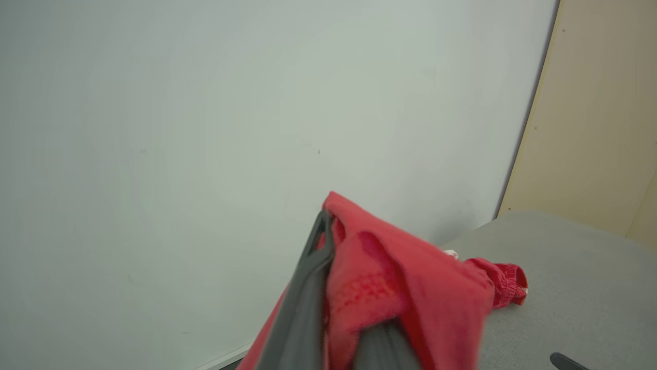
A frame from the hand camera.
I'm checking: the tan panel @ x=602, y=128 further than 70cm from the camera?
1. No
2. Yes
Answer: 2
I need to know which of point x=469, y=144 and point x=395, y=156 is farther from the camera.
1. point x=395, y=156
2. point x=469, y=144
Answer: 2
Point x=462, y=157 or point x=197, y=52: which one is nearer the camera?
1. point x=462, y=157
2. point x=197, y=52
Answer: 2
